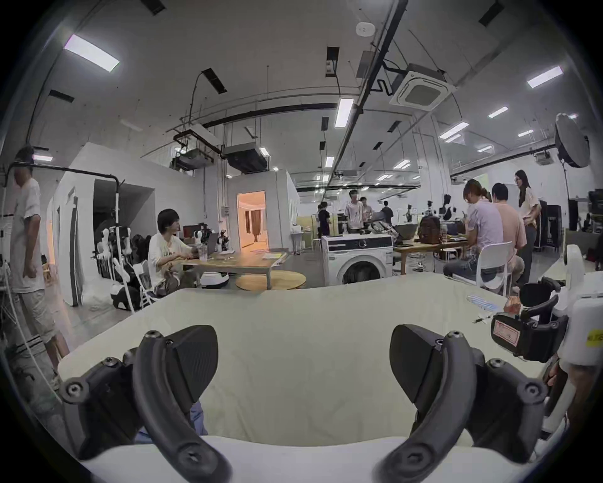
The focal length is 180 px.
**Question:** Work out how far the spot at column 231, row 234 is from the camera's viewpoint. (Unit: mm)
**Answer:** 6374

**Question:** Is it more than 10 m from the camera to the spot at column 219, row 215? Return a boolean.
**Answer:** false

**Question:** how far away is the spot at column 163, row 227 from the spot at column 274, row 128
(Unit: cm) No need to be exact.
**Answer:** 667

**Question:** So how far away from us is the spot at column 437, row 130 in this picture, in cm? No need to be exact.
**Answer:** 476

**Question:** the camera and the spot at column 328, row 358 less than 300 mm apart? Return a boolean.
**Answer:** false

